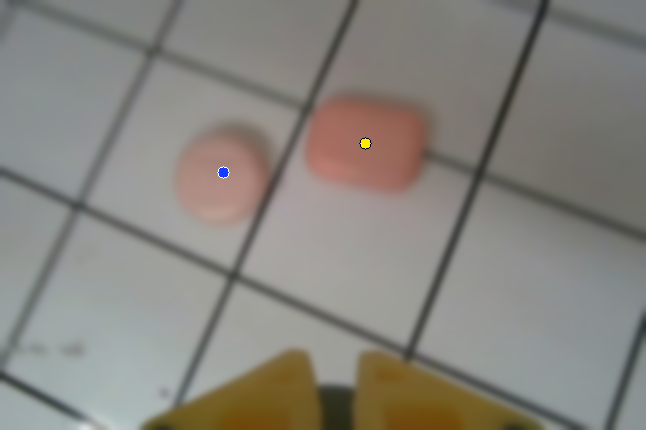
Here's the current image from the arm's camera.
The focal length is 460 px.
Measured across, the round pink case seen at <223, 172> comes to 5 cm.
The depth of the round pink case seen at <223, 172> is 24 cm.
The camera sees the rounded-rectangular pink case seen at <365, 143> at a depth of 23 cm.
